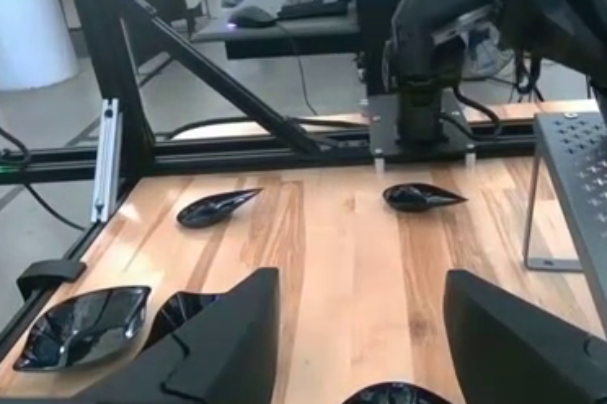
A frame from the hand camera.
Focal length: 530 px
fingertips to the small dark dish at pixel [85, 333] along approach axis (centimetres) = 25.6
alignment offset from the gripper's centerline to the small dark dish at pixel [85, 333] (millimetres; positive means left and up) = +192, -190
